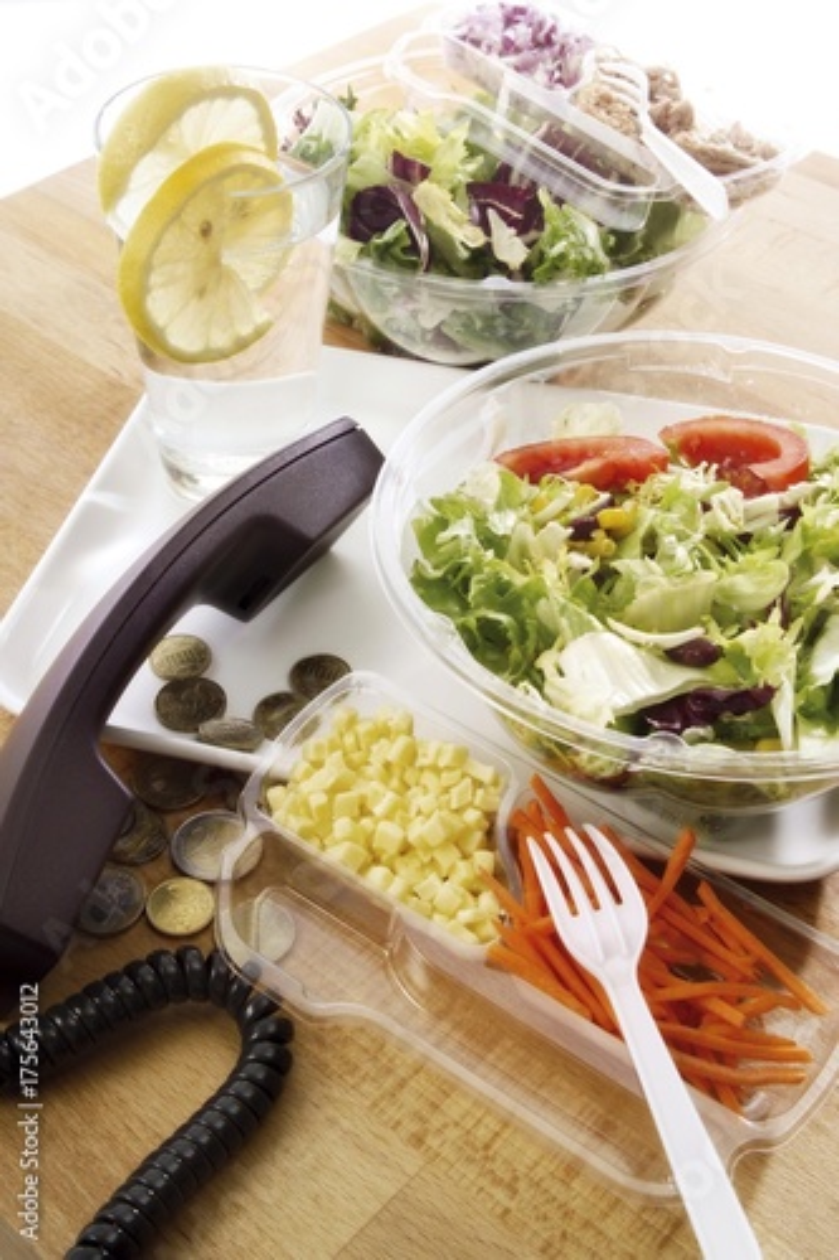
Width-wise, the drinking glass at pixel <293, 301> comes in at 7.2 centimeters.
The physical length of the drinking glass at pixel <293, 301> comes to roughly 14.4 centimeters.
